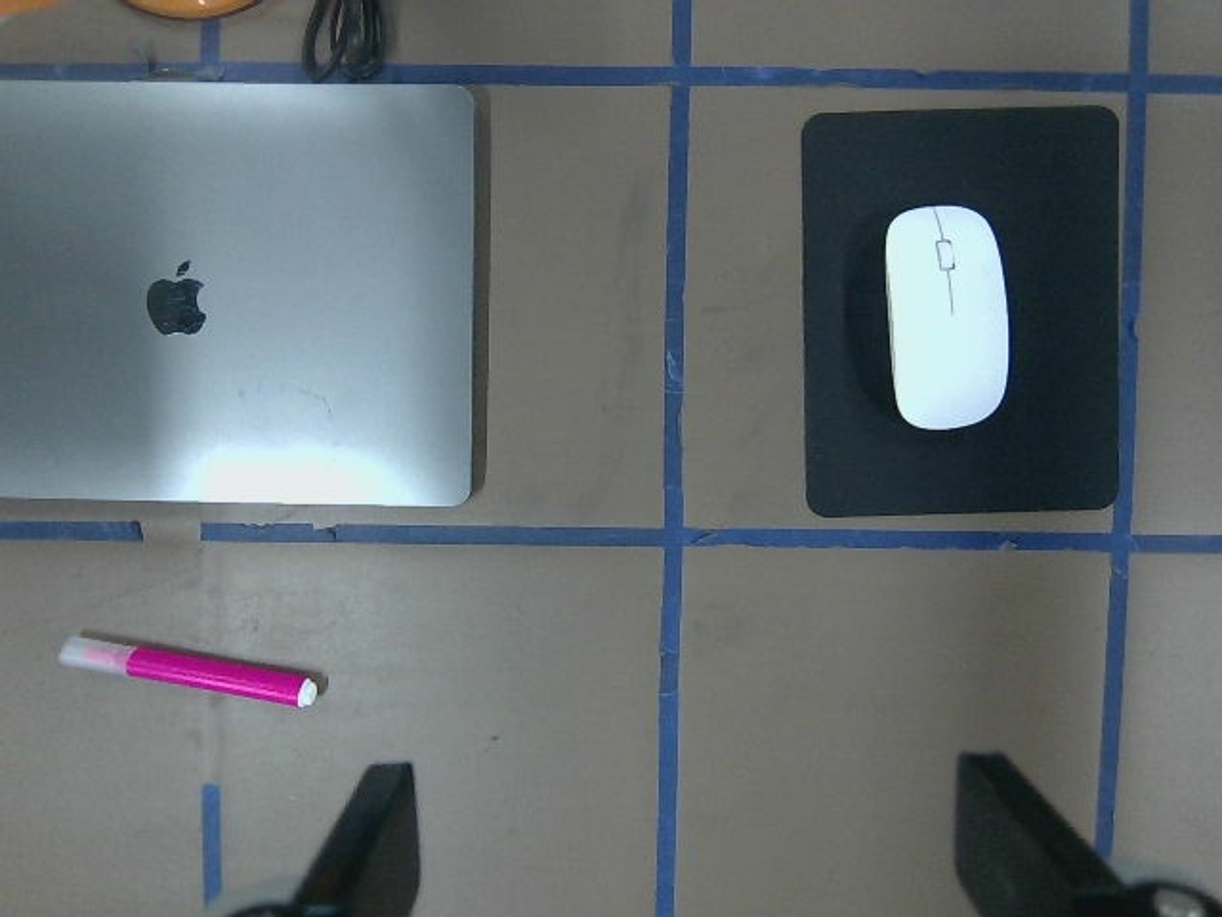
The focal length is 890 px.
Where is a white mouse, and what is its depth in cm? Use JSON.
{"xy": [948, 319], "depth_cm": 44.1}
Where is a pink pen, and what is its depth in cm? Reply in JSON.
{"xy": [291, 688], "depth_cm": 47.0}
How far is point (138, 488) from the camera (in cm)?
46.3
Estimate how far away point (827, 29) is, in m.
0.46
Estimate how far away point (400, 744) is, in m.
0.48
